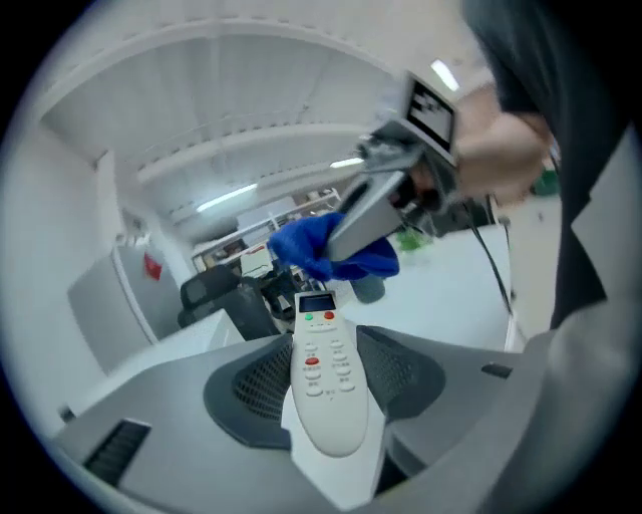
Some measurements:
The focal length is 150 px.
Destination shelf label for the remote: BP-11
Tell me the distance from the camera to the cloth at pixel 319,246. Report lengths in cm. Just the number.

13

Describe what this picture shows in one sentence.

A fisheye view from a gripper holding a white remote control, with a person's hand holding another device beside a blue cloth in a bright room.

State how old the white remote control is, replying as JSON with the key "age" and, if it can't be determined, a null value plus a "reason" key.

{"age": null, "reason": "The photo does not show how old the remote control is."}

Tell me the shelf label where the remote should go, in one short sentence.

The remote should go to the shelf labelled BP-11.

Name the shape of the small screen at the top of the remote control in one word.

Rectangular

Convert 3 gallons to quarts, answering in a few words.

12 quarts

